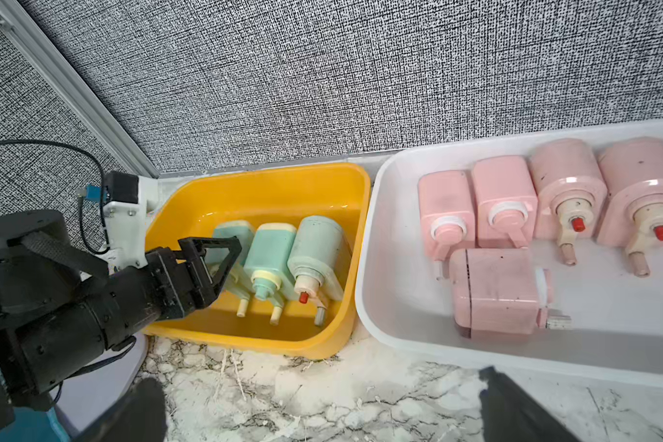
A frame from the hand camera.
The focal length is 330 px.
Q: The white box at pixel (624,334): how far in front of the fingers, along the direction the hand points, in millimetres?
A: 154 millimetres.
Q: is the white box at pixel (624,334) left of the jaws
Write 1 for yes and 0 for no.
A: 0
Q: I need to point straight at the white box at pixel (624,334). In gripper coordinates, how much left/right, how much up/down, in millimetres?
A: 268 millimetres to the right, 131 millimetres down.
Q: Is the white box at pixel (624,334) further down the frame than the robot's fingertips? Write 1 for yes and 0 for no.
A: 0.
